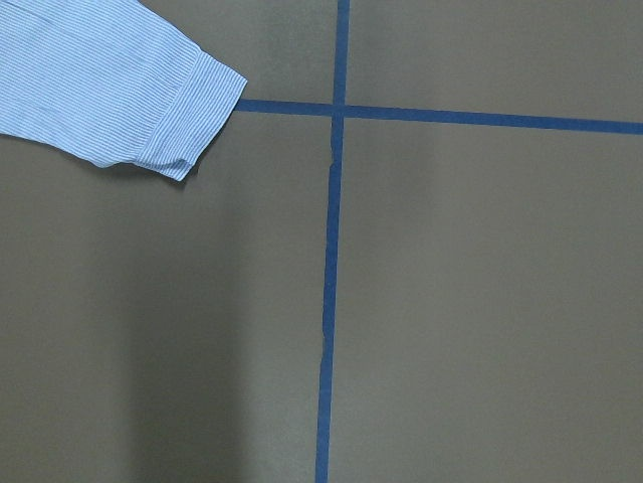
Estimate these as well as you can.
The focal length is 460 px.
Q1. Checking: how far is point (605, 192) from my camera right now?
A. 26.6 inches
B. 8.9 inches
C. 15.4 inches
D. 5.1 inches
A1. C.

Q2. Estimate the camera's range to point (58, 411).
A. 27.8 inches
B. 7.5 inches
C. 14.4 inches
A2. C.

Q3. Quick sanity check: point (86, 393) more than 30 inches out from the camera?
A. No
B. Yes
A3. A.

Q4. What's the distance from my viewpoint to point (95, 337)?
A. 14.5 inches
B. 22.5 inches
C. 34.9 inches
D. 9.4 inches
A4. A.

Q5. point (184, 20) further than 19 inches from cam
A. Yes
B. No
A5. B.

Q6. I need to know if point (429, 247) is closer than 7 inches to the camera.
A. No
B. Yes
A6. A.

